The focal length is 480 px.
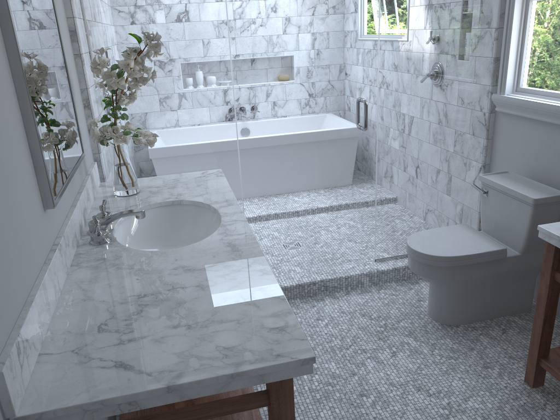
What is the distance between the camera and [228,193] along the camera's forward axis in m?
2.20

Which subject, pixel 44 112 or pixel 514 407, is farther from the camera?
pixel 514 407

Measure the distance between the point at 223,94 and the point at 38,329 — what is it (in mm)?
5562

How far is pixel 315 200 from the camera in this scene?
221 inches

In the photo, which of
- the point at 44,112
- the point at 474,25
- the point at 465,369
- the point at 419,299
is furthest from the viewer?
the point at 474,25

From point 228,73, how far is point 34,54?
5.27m

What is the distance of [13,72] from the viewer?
4.26 ft

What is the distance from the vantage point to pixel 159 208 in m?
2.14

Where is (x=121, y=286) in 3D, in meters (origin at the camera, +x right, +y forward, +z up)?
(-0.47, 1.43, -0.23)

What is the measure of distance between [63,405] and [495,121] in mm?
2809

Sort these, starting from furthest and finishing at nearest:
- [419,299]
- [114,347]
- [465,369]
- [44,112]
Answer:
1. [419,299]
2. [465,369]
3. [44,112]
4. [114,347]

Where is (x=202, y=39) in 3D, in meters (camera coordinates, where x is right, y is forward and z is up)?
(-1.04, 6.49, 2.28)

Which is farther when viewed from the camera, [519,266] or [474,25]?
[474,25]

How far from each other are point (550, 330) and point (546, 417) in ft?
1.17

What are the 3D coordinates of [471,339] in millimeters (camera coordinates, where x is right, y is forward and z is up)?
(993, 2511, -673)

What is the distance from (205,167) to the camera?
5692 millimetres

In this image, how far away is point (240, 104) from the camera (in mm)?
6420

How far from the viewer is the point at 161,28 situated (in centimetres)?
652

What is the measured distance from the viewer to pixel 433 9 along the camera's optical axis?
5759mm

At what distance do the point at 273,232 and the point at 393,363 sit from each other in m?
2.88

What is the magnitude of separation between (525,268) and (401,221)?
3059 mm

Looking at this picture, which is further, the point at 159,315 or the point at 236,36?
the point at 236,36

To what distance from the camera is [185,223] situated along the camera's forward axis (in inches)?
82.9
